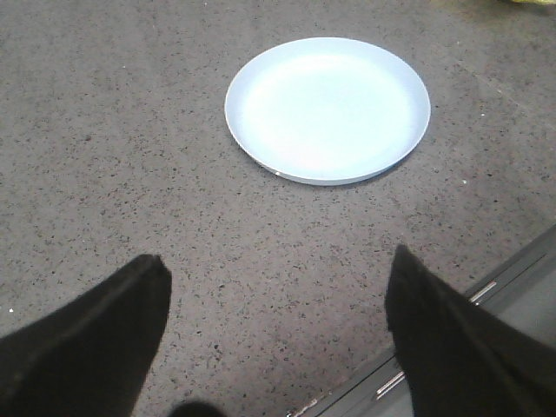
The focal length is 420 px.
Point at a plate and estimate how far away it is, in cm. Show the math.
Position in the image: (325, 110)
Edges: (225, 111), (429, 111)
Apparent size = 429 - 225 = 204 px
Physical size: about 18.1 cm
Depth = focal length * physical size / apparent size = 420 * 18.1 / 204 = 37.3 cm
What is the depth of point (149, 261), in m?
0.104
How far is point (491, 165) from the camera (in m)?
0.357
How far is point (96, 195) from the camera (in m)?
0.360
